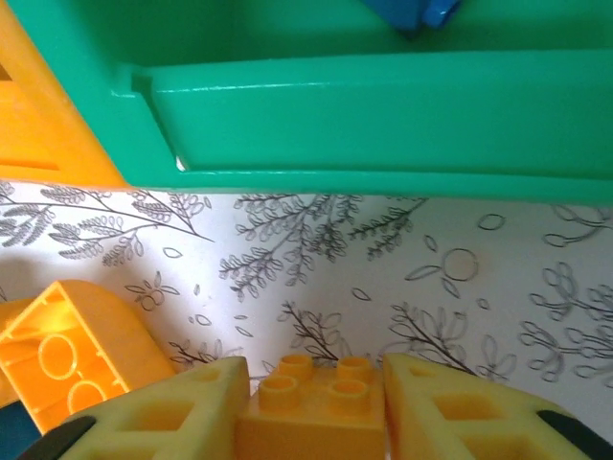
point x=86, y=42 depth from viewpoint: 6 centimetres.
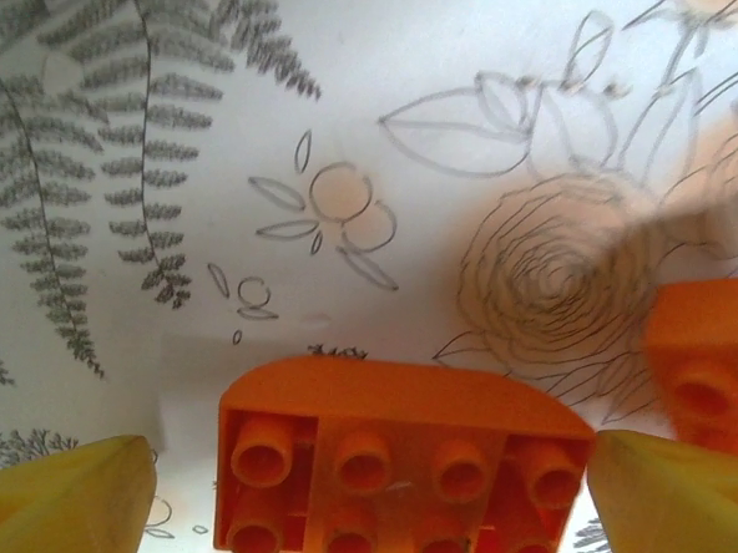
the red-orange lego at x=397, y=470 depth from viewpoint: 8 centimetres.
